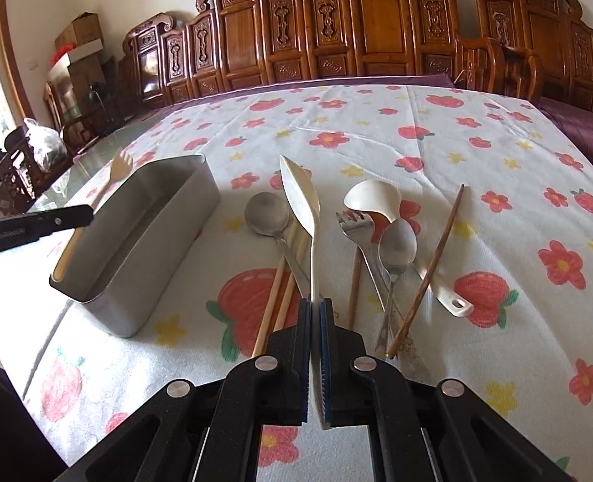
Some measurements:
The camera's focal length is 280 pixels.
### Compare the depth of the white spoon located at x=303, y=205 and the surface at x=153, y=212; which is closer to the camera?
the white spoon located at x=303, y=205

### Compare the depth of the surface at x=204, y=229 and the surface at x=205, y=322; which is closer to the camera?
the surface at x=205, y=322

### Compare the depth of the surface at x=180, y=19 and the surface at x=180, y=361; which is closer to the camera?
the surface at x=180, y=361

